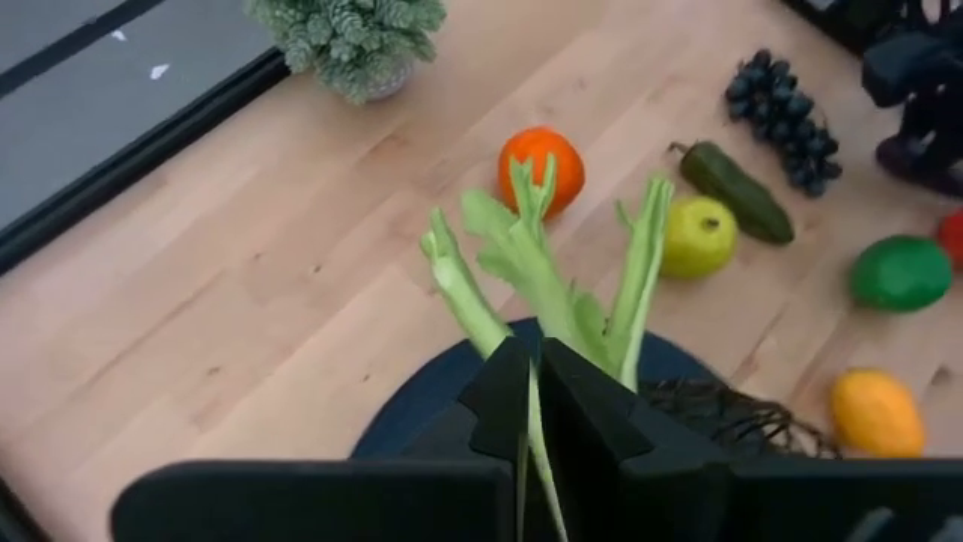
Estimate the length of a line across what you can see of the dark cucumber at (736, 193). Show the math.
Physical span ≈ 13.8 cm
Edges: (680, 143), (790, 241)
Span in the image = √((790 - 680)² + (241 - 143)²) = 147 px
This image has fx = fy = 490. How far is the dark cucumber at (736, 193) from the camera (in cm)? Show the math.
Distance = focal length × physical span / span in the image = 490 × 13.8 / 147 = 46.0 cm
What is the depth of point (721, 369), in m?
0.42
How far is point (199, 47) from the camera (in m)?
1.44
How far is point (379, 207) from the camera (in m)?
0.43
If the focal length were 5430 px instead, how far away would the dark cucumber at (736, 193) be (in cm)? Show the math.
Distance = focal length × physical span / span in the image = 5430 × 13.8 / 147 = 509.8 cm
